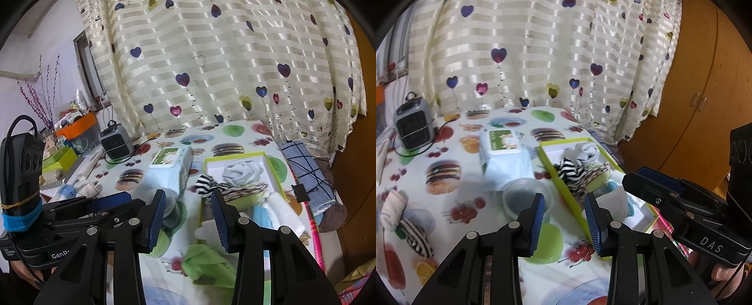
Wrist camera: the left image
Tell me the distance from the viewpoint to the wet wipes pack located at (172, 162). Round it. 13 inches.
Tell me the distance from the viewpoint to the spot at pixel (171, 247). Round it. 9 inches.
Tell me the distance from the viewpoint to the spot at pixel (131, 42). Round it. 17 inches.
